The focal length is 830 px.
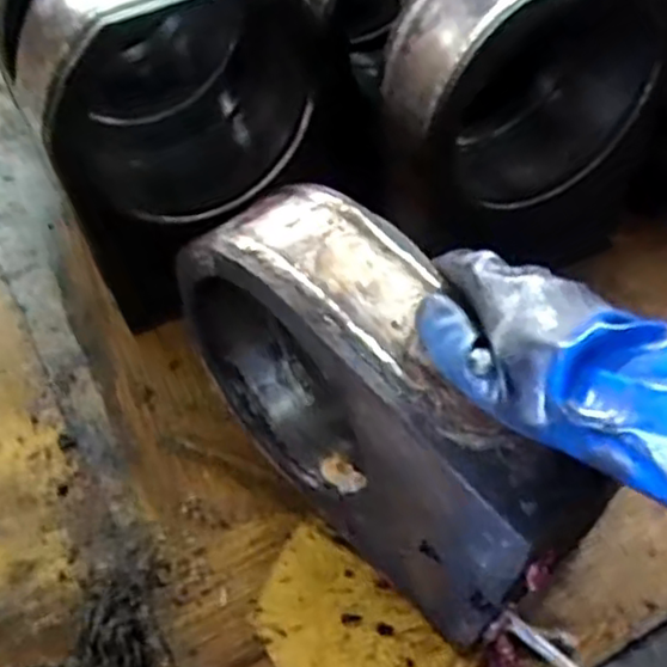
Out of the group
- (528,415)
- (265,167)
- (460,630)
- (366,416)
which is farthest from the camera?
(265,167)

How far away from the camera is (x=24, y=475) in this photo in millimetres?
677

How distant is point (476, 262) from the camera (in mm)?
461

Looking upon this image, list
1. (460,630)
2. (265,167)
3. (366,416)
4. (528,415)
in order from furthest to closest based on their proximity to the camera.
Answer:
1. (265,167)
2. (460,630)
3. (366,416)
4. (528,415)

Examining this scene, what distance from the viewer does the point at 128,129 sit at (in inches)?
29.46

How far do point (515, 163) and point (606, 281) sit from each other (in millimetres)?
169

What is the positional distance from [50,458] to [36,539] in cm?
7.3

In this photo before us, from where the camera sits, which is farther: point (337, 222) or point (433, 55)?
point (433, 55)

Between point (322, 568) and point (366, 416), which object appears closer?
point (366, 416)

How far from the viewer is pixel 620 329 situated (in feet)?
1.32

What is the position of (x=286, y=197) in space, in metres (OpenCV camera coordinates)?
(-0.031, -0.089, 0.541)

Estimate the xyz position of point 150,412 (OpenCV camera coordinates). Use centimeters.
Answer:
(-15.6, 6.8, 70.2)

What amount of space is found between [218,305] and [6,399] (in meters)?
0.24

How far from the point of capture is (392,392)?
440mm

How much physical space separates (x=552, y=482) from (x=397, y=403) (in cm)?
8.9

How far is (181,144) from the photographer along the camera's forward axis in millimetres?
734

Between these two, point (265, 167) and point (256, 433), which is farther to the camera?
point (265, 167)

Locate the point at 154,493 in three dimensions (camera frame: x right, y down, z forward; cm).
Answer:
(-14.2, 12.7, 65.6)

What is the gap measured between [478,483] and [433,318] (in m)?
0.09

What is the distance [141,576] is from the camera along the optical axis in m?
0.61

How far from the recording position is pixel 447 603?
532 millimetres

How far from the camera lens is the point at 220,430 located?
687 millimetres

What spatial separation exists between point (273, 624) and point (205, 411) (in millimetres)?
191
